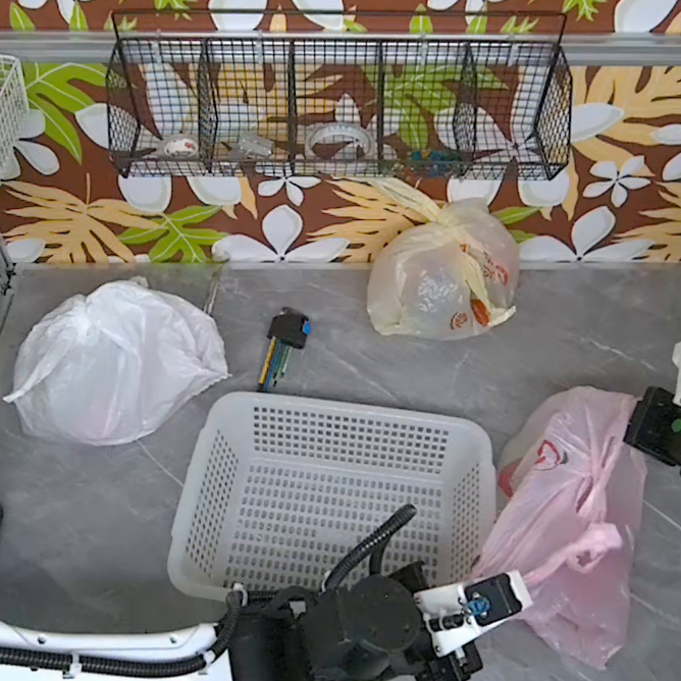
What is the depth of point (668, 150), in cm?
109.2
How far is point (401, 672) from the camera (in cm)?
60.2
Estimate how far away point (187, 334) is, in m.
0.990
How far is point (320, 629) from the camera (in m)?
0.531
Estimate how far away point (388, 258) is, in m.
1.080
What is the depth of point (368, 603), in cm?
54.1
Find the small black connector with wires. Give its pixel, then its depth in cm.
(287, 332), 112.4 cm
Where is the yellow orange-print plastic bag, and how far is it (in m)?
(451, 276), 1.068 m
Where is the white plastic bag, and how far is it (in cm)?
(153, 356), 96.6 cm
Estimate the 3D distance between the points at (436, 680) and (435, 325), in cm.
54.7
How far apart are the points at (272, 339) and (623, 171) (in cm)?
58.8
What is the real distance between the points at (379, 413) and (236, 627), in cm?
42.3
